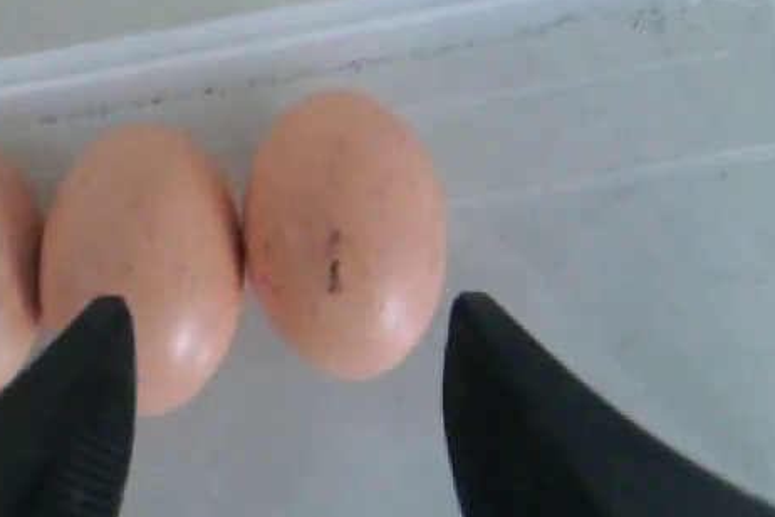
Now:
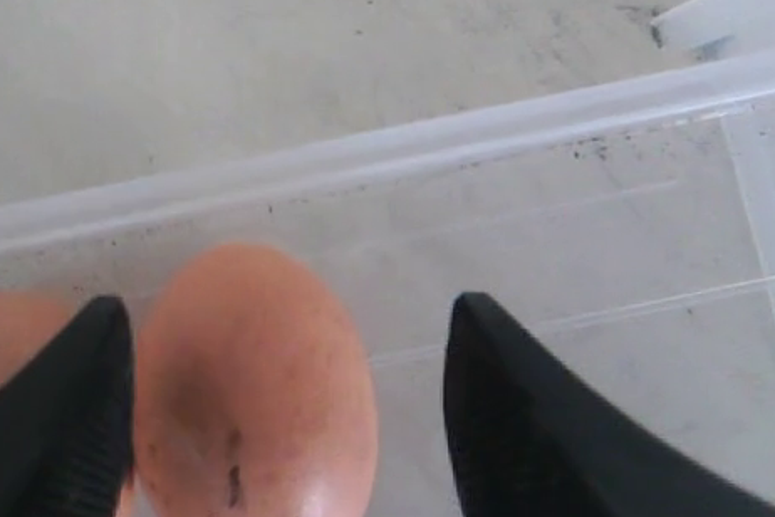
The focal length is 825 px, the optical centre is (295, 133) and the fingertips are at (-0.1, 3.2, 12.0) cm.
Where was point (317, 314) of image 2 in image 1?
[401, 149]
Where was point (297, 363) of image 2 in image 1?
[386, 185]
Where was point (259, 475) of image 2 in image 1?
[354, 269]
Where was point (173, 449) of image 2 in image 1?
[284, 245]
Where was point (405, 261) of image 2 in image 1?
[475, 116]
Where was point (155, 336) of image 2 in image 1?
[269, 155]
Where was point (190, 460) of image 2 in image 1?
[298, 255]
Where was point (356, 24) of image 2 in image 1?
out of view
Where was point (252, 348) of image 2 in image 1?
[349, 167]
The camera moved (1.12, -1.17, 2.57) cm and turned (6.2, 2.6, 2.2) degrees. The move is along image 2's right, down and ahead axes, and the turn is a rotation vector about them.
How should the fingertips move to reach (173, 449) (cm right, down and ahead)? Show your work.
Same point in image 1: (284, 245)
Lens distortion: small
Without the rotation = (284, 245) rotated by (-6.2, -2.6, -2.2) degrees = (252, 339)
Disparity in y = 339 - 449 = -110 px
Pixels from centre = 339 - 133 = 206 px
Depth = (focal length * move down - pixels from centre * move ahead) / disparity = (825 * (-1.17) - 206 * 2.57) / (-110) = (-965.25 - 529.42) / (-110) = -1494.67 / (-110) = 13.6 cm
Right of the camera = (x - centre x) * depth / focal length = (173 - 295) * 13.6 / 825 = -2.0 cm
Down from the camera = (y - centre y) * depth / focal length = (449 - 133) * 13.6 / 825 = 5.2 cm
Offset = (right, down, depth) - fingertips = (-2.0, 5.2, 13.6) - (-0.1, 3.2, 12.0) = (-1.9, 2.0, 1.6) cm
Between the fingers? no
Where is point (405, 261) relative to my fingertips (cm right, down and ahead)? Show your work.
Same point in image 1: (475, 116)
Lens distortion: small
Without the rotation = (475, 116) rotated by (-6.2, -2.6, -2.2) degrees = (438, 199)
Disparity in y = 199 - 261 = -62 px
Pixels from centre = 199 - 133 = 66 px
Depth = (focal length * move down - pixels from centre * move ahead) / disparity = (825 * (-1.17) - 66 * 2.57) / (-62) = (-965.25 - 169.62) / (-62) = -1134.87 / (-62) = 18.3 cm
Right of the camera = (x - centre x) * depth / focal length = (405 - 295) * 18.3 / 825 = 2.4 cm
Down from the camera = (y - centre y) * depth / focal length = (261 - 133) * 18.3 / 825 = 2.8 cm
Offset = (right, down, depth) - fingertips = (2.4, 2.8, 18.3) - (-0.1, 3.2, 12.0) = (2.5, -0.4, 6.3) cm
Between the fingers? no
